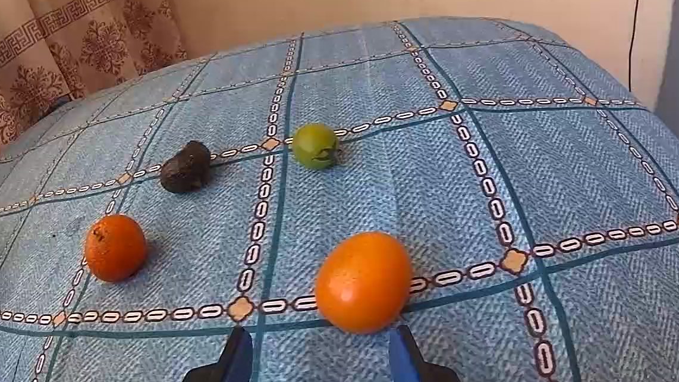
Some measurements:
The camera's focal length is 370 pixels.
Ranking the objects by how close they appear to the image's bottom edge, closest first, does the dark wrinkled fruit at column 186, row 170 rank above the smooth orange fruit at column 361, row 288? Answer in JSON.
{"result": "no"}
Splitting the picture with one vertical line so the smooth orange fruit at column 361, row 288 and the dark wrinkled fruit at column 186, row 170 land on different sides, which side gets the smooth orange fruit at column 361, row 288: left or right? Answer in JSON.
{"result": "right"}
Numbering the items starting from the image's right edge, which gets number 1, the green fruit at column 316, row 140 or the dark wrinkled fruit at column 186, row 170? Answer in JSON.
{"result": "the green fruit"}
